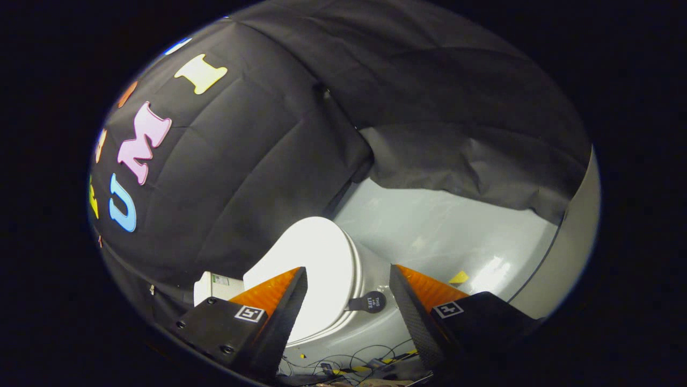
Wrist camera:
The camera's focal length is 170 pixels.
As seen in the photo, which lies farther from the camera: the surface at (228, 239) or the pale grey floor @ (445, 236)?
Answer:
The surface at (228, 239) is the more distant one.
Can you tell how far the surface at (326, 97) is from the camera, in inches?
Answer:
Close to 28.7 in.
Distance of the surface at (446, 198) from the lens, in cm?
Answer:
Estimated at 70.9 cm.
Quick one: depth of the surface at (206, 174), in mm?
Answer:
The depth is 579 mm.
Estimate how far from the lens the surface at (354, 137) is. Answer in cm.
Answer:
The camera is 93.3 cm from the surface at (354, 137).
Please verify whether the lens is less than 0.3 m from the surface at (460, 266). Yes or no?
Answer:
No.
